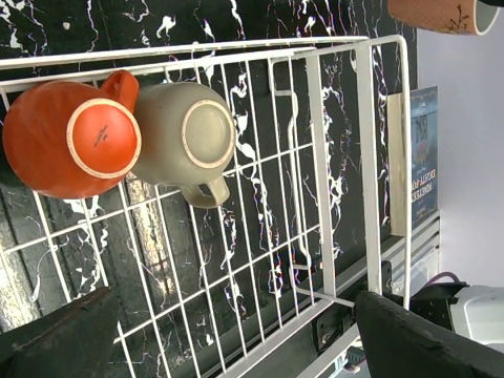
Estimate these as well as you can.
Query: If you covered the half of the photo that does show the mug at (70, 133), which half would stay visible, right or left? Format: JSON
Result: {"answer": "right"}
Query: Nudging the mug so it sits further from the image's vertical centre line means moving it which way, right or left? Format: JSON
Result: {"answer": "left"}
